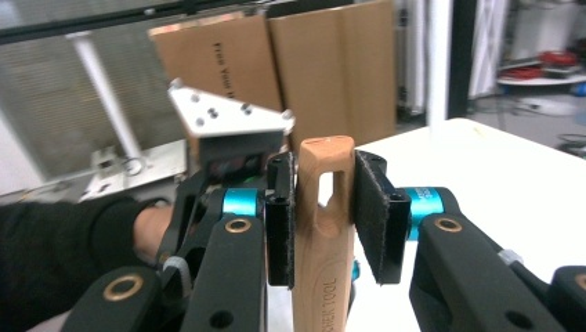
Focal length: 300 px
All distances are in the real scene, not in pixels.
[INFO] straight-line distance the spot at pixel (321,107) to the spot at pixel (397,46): 75.4 centimeters
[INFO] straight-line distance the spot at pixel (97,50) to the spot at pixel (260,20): 110.0 centimeters
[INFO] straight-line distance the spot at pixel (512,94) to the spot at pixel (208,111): 314.8 centimeters
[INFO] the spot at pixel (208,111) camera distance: 18.9 centimeters
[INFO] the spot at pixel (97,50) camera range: 186.9 centimeters
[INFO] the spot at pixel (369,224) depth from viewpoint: 9.0 centimeters
